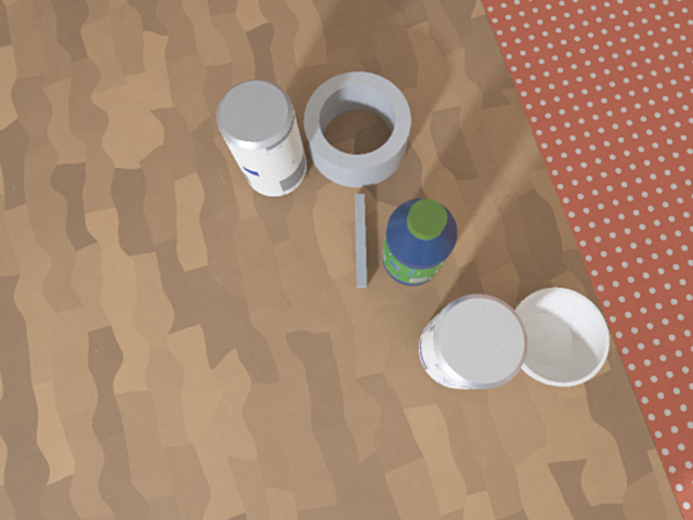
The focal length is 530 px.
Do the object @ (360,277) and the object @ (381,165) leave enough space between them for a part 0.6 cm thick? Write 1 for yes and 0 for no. 1
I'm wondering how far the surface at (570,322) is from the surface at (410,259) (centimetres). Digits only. 18.7
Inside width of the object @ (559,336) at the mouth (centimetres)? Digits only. 8.2
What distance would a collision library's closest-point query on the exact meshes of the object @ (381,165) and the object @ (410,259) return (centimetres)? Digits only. 5.7
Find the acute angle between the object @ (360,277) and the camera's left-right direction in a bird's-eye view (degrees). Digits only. 89
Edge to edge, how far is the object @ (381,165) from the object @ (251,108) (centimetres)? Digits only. 0.6
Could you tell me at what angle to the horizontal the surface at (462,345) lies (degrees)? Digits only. 0
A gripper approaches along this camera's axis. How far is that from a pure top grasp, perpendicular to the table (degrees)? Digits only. 13
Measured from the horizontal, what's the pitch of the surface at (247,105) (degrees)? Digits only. 0
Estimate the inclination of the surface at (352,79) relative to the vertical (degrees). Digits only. 88
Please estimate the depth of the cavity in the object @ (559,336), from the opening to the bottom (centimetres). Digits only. 3.5
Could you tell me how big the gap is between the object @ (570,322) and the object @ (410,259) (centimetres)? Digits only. 7.7
